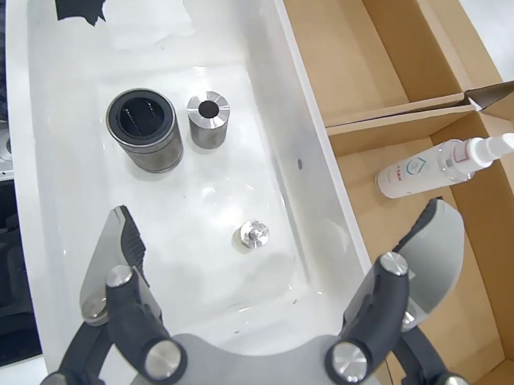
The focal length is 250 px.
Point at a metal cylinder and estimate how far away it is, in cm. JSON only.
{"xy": [141, 119], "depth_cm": 21.7}
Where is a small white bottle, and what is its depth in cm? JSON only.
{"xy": [450, 162], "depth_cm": 20.6}
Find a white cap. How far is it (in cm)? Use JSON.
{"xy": [482, 151], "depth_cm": 18.5}
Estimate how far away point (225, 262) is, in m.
0.247
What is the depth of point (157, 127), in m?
0.224
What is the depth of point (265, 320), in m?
0.242
